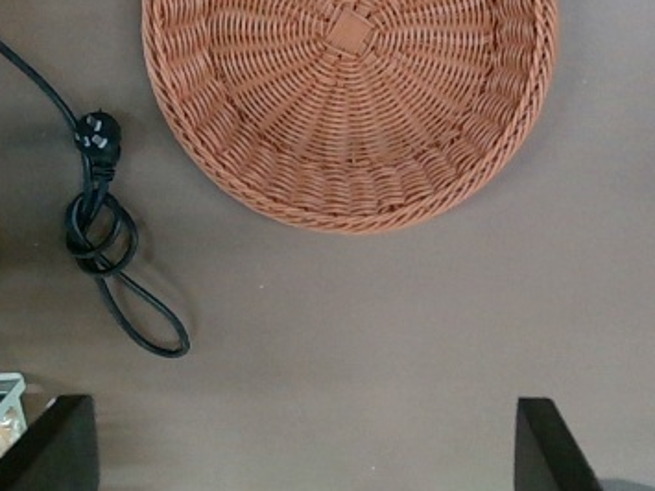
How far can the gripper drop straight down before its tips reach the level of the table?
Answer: 0.425 m.
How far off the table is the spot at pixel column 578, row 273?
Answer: 0.000 m.
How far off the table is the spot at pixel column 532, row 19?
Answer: 0.048 m.
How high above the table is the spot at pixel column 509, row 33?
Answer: 0.027 m.
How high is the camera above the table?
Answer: 0.564 m.
